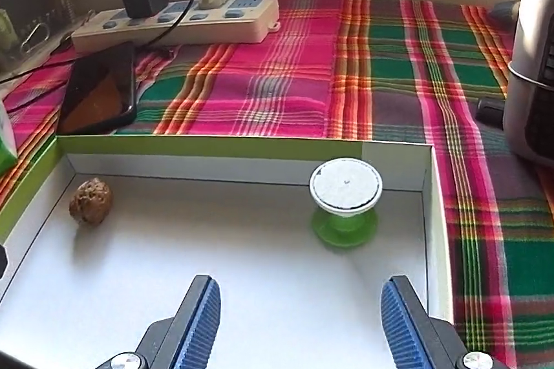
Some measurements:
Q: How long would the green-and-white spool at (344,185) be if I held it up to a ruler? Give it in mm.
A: 44
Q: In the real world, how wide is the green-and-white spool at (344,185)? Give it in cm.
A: 2.7
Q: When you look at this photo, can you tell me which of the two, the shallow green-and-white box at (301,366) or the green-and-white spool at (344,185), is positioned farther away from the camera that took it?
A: green-and-white spool
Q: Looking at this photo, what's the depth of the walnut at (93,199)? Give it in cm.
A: 20.6
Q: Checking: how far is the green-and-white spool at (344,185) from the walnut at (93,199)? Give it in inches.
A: 5.5
